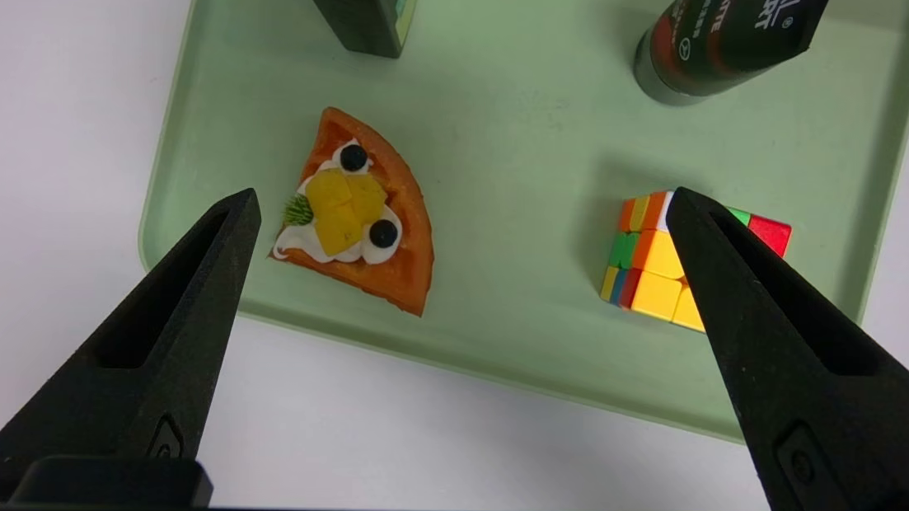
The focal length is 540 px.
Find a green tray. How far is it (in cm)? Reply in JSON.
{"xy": [510, 135], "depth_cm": 29.2}
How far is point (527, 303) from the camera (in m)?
0.291
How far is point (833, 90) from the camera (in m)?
0.278
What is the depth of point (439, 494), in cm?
29.5
